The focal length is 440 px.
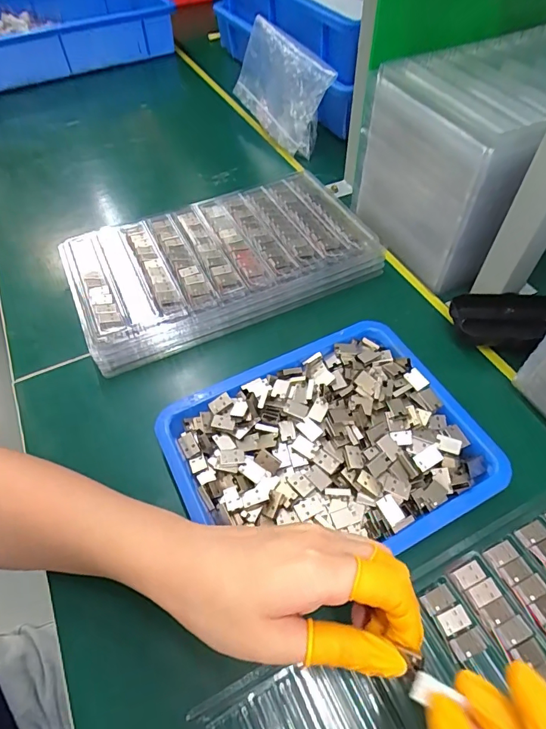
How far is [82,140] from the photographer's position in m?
0.642

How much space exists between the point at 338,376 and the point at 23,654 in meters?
0.389

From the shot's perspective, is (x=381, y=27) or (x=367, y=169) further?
(x=367, y=169)

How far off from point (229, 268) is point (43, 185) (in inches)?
17.83

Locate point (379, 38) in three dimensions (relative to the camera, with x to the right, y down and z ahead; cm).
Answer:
(10.3, -31.5, 42.4)

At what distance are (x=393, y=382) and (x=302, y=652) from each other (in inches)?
8.30

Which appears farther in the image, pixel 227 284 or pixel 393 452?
pixel 227 284

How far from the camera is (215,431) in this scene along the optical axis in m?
0.339

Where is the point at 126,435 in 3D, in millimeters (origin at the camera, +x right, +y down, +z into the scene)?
(-128, 61, 382)

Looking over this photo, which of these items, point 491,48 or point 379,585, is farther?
point 491,48

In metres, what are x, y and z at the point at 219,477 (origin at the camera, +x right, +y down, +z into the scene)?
(-0.039, 0.083, 0.323)

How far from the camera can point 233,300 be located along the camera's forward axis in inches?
15.93

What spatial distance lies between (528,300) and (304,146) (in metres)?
0.361

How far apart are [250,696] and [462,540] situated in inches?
6.68

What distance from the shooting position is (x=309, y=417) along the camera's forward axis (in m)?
0.334

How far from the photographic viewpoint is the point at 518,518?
1.018ft

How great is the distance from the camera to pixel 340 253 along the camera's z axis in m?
0.439

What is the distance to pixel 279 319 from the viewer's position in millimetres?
436

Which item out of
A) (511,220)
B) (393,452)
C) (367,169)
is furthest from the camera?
(367,169)

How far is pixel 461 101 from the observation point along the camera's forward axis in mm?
497

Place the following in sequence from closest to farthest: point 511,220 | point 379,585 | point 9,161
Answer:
point 379,585
point 511,220
point 9,161

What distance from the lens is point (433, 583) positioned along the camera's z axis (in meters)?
0.284

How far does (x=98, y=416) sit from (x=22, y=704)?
25.5cm
